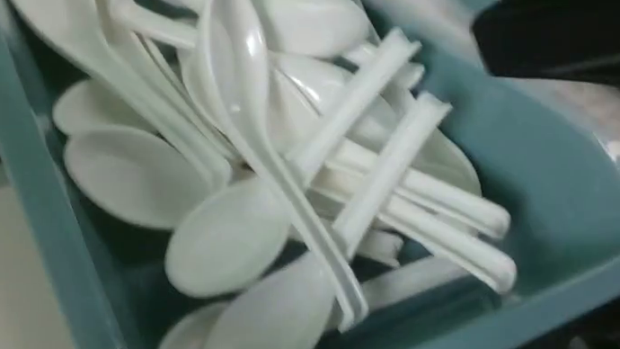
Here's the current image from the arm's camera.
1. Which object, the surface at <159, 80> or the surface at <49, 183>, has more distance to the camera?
The surface at <159, 80>.
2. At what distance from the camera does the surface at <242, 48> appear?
About 14.1 inches.
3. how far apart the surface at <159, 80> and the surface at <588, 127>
About 7.2 inches.
